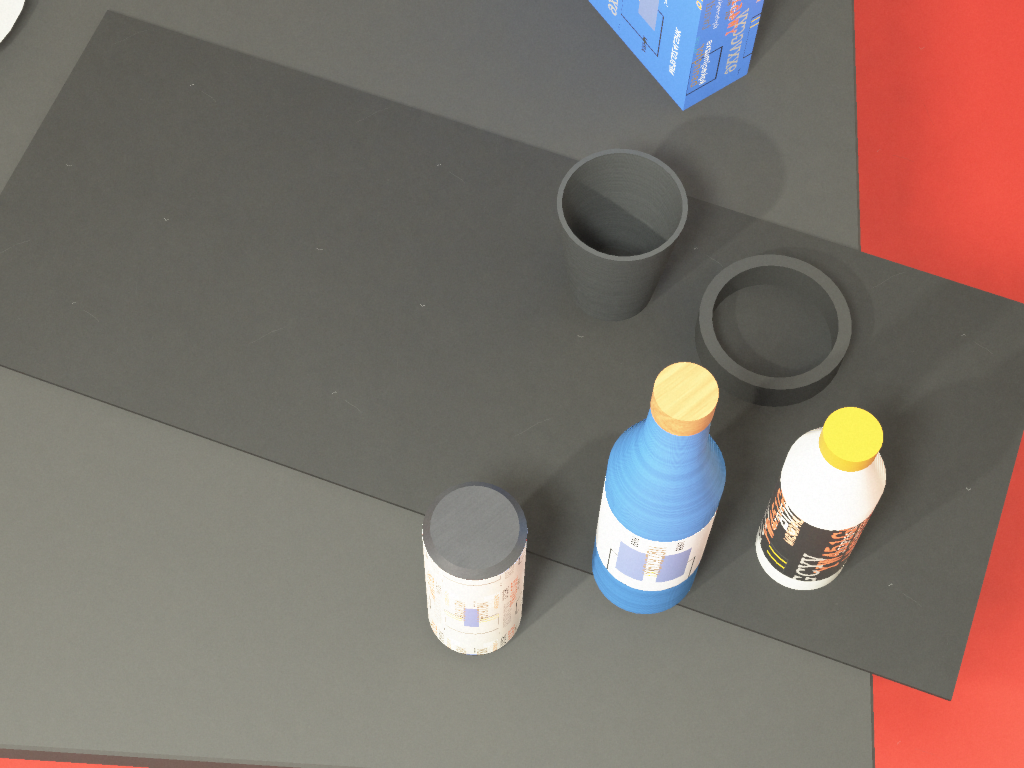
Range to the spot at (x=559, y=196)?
103.2 centimeters
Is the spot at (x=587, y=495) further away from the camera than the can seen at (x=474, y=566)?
yes
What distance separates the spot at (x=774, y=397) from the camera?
106.9 centimeters
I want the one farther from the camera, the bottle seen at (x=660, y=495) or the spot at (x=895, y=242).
the spot at (x=895, y=242)
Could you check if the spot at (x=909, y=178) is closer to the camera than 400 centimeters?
yes
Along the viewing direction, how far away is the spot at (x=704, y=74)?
115.1 centimeters
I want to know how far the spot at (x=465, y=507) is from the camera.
90.8 centimeters
